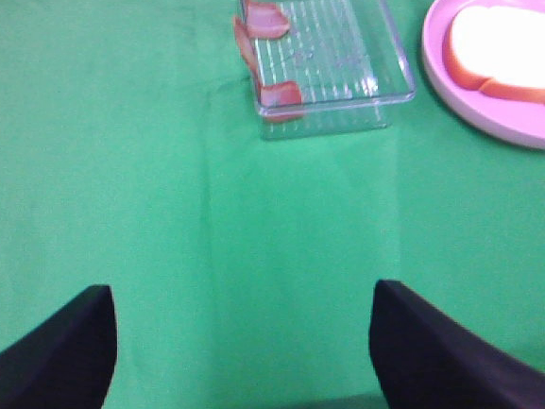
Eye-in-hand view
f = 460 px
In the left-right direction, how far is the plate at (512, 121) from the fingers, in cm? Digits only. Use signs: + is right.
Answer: +24.8
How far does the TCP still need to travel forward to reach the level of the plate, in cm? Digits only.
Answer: 31.2
